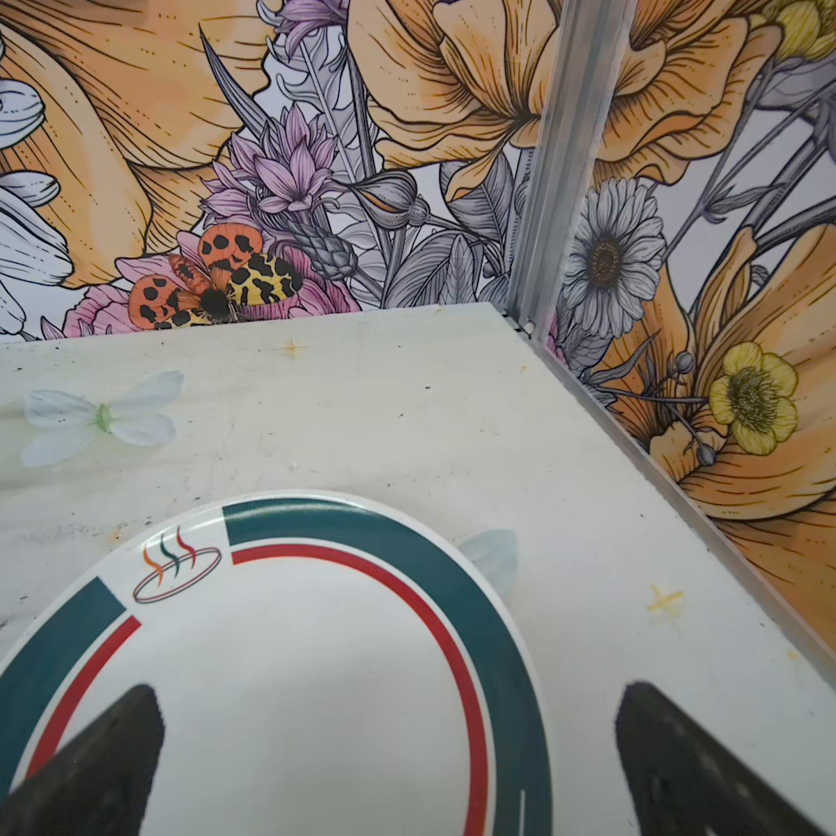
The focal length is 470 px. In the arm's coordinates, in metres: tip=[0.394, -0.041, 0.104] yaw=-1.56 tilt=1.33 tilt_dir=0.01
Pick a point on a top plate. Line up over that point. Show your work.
Top plate: pixel (321, 642)
Going straight down, the gripper lands at: (377, 816)
Gap right in the image ≈ -0.022 m
Gap up in the image ≈ 0.053 m
Image right, in the arm's axes = (cos(yaw), sin(yaw)) = (cos(-1.56), sin(-1.56)) = (0.011, -1.000)
Image up, in the arm's axes = (-sin(yaw), cos(yaw)) = (1.000, 0.011)
Move = gap right × image right + gap up × image up = -0.022 × (0.011, -1.000) + 0.053 × (1.000, 0.011) = (0.053, 0.023) m
New position = tip + move = (0.394, -0.041) + (0.053, 0.023) = (0.447, -0.018) m
Distance to move = √(0.053² + 0.023²) = 0.058 m
Lined up before the move (within 0.02 m)? 0.058 ≥ 0.02, so no
